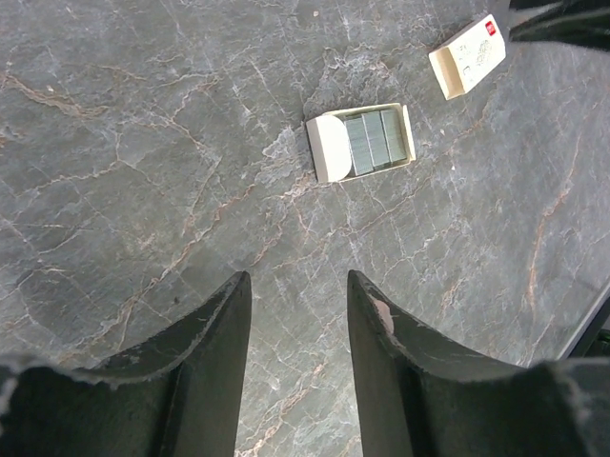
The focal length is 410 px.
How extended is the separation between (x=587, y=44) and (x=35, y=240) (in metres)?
0.326

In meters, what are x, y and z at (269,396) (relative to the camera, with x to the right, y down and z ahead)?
(-0.016, 0.075, 0.183)

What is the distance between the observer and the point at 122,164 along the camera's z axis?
14.7 cm

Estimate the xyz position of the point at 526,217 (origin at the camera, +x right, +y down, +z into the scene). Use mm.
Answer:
(173, -9, 321)

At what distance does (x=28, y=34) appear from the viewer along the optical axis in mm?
131

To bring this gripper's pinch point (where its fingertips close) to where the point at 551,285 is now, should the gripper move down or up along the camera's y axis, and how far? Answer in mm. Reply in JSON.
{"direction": "down", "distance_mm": 29}

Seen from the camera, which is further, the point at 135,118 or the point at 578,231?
the point at 578,231

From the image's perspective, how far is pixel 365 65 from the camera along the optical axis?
219 millimetres

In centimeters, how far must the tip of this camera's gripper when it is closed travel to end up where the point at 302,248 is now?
4.6

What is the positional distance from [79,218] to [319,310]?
0.112 meters

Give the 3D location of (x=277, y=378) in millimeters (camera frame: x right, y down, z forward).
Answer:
(-12, 68, 185)

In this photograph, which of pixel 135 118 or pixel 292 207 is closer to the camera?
pixel 135 118

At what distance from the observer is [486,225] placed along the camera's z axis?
11.29 inches

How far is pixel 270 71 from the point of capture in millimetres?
184

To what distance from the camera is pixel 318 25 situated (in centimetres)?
20.0

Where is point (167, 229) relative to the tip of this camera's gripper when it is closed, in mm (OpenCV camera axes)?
(-50, -18, 8)

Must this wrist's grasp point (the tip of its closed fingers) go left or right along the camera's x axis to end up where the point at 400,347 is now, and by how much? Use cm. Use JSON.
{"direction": "right", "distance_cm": 2.1}

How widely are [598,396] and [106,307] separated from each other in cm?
14.6

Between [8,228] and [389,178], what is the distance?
17.5 centimetres

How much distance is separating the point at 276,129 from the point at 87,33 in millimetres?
80

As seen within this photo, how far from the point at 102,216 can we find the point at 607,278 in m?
0.476

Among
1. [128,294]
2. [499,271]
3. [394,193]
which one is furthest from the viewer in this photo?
[499,271]

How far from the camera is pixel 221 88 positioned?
17.0 cm

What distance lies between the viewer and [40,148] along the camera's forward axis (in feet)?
0.435

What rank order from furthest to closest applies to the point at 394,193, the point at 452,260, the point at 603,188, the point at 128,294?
the point at 603,188 > the point at 452,260 > the point at 394,193 > the point at 128,294

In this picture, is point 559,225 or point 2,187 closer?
point 2,187

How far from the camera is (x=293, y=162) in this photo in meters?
0.191
